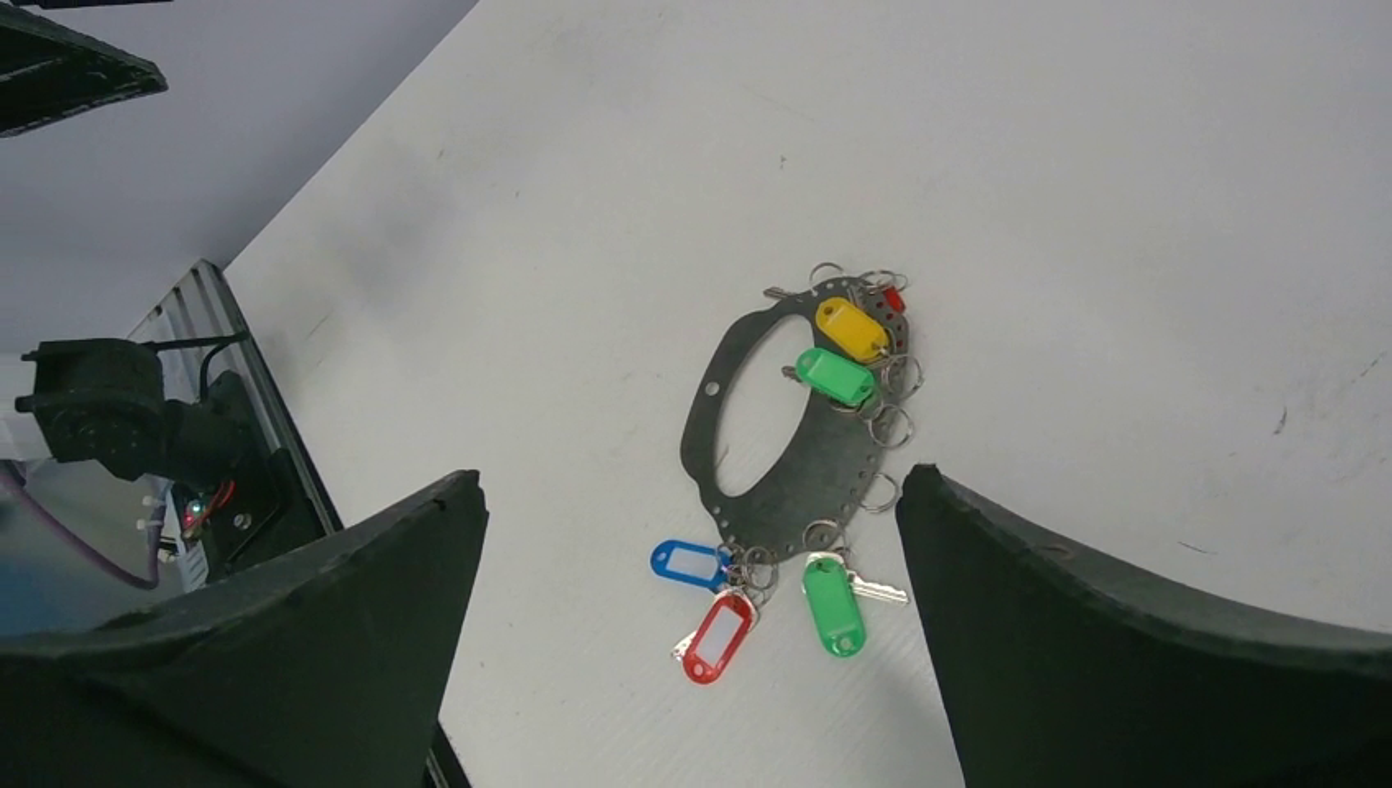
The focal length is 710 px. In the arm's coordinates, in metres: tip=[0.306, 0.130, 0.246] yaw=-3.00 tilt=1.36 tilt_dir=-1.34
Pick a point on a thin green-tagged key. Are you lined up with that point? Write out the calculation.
Thin green-tagged key: at (833, 606)
Spot straight below the gripper: (895, 634)
Offset right in the picture ~ -0.027 m
Offset up in the picture ~ 0.014 m
Picture right, in the arm's axes = (cos(yaw), sin(yaw)) = (cos(-3.00), sin(-3.00)) = (-0.990, -0.141)
Picture up, in the arm's axes = (-sin(yaw), cos(yaw)) = (0.141, -0.990)
Move = offset right * picture right + offset up * picture up = -0.027 * (-0.990, -0.141) + 0.014 * (0.141, -0.990) = (0.029, -0.010) m
Target = tip + move = (0.306, 0.130) + (0.029, -0.010) = (0.335, 0.120) m
Length of the move = sqrt(0.029**2 + (-0.010)**2) = 0.031 m
Lined up (within 0.02 m)? 0.031 >= 0.02, so no
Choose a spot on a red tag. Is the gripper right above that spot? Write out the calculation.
Red tag: at (732, 616)
Spot straight below the gripper: (895, 634)
Offset right in the picture ~ -0.082 m
Offset up in the picture ~ 0.014 m
Picture right, in the arm's axes = (cos(yaw), sin(yaw)) = (cos(-3.00), sin(-3.00)) = (-0.990, -0.141)
Picture up, in the arm's axes = (-sin(yaw), cos(yaw)) = (0.141, -0.990)
Move = offset right * picture right + offset up * picture up = -0.082 * (-0.990, -0.141) + 0.014 * (0.141, -0.990) = (0.083, -0.002) m
Target = tip + move = (0.306, 0.130) + (0.083, -0.002) = (0.389, 0.128) m
Length of the move = sqrt(0.083**2 + (-0.002)**2) = 0.083 m
Lined up (within 0.02 m)? 0.083 >= 0.02, so no
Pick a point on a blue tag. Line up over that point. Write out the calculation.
Blue tag: at (688, 562)
Spot straight below the gripper: (895, 634)
Offset right in the picture ~ -0.108 m
Offset up in the picture ~ 0.046 m
Picture right, in the arm's axes = (cos(yaw), sin(yaw)) = (cos(-3.00), sin(-3.00)) = (-0.990, -0.141)
Picture up, in the arm's axes = (-sin(yaw), cos(yaw)) = (0.141, -0.990)
Move = offset right * picture right + offset up * picture up = -0.108 * (-0.990, -0.141) + 0.046 * (0.141, -0.990) = (0.113, -0.030) m
Target = tip + move = (0.306, 0.130) + (0.113, -0.030) = (0.419, 0.100) m
Length of the move = sqrt(0.113**2 + (-0.030)**2) = 0.117 m
Lined up to begin with (within 0.02 m)? 0.117 >= 0.02, so no
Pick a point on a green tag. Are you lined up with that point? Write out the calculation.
Green tag: at (828, 373)
Spot straight below the gripper: (895, 634)
Offset right in the picture ~ -0.017 m
Offset up in the picture ~ 0.140 m
Picture right, in the arm's axes = (cos(yaw), sin(yaw)) = (cos(-3.00), sin(-3.00)) = (-0.990, -0.141)
Picture up, in the arm's axes = (-sin(yaw), cos(yaw)) = (0.141, -0.990)
Move = offset right * picture right + offset up * picture up = -0.017 * (-0.990, -0.141) + 0.140 * (0.141, -0.990) = (0.037, -0.136) m
Target = tip + move = (0.306, 0.130) + (0.037, -0.136) = (0.343, -0.006) m
Length of the move = sqrt(0.037**2 + (-0.136)**2) = 0.141 m
Lined up (within 0.02 m)? 0.141 >= 0.02, so no
